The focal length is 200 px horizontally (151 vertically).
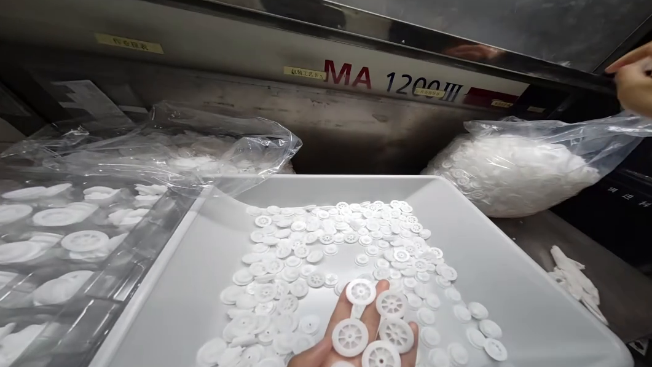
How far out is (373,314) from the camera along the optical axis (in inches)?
6.13

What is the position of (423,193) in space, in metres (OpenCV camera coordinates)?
(0.225, 0.031, 0.423)

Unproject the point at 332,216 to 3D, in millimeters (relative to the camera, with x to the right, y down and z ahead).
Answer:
(16, 91, 416)

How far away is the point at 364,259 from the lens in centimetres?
32.6

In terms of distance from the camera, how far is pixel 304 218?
40.4 cm

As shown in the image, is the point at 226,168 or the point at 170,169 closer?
the point at 170,169

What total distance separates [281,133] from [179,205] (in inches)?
7.81

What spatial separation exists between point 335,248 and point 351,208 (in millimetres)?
123

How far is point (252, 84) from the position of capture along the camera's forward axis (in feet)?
1.36

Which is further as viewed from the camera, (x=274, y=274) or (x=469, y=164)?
(x=469, y=164)

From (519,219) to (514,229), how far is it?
48 millimetres

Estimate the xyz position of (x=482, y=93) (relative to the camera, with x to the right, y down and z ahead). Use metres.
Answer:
(0.388, -0.301, 0.444)

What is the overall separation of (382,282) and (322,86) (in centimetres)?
45.9

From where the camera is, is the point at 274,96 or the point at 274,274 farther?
the point at 274,96

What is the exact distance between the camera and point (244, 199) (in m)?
0.41

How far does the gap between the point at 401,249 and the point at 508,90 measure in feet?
1.94

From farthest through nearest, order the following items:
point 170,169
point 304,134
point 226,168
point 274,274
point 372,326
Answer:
point 304,134 > point 226,168 > point 170,169 > point 274,274 > point 372,326

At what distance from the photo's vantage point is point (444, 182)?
15.24 inches

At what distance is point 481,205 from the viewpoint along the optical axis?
38.4 cm

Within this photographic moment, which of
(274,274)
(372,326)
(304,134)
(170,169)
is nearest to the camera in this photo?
(372,326)

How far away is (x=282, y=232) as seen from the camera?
1.231 feet

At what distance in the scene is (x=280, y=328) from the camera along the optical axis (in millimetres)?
241

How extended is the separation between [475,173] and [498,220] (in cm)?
21.4
